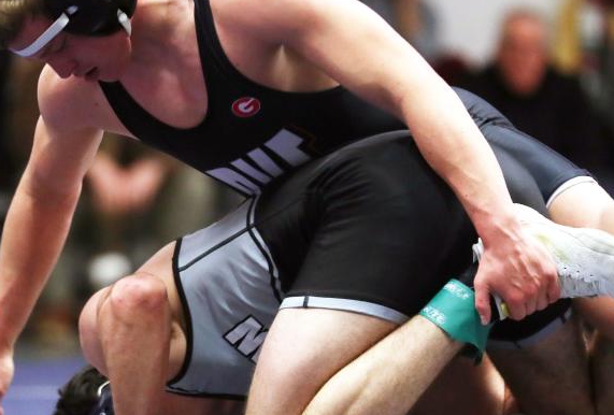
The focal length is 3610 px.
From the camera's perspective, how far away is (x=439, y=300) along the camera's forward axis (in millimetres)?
6230

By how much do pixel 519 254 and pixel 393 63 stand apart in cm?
40

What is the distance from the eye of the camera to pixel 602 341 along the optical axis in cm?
687

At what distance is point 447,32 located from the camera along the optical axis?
18933mm

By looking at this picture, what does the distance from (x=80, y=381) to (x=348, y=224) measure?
1.10 metres

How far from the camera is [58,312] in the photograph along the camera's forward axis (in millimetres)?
16087

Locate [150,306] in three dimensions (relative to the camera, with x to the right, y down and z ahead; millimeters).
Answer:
(-274, 174, 6307)

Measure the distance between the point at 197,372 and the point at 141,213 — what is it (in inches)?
364

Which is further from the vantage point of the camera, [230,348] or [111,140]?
[111,140]

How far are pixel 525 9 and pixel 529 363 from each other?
33.3 ft

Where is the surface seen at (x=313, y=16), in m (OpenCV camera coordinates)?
(0.01, -0.33, 6.16)

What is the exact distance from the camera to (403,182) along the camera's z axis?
21.0 feet

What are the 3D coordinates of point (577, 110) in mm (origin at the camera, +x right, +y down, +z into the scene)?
(1244, -447, 16544)

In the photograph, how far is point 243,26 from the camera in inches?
248

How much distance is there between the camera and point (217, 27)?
20.9ft

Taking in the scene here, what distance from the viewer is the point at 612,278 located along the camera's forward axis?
6.13 m

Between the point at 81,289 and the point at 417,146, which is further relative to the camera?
the point at 81,289

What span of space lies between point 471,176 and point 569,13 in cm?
1255

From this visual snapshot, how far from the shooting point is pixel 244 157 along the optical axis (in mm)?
6735

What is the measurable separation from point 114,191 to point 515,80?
194 centimetres

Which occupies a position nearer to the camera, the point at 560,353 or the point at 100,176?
the point at 560,353
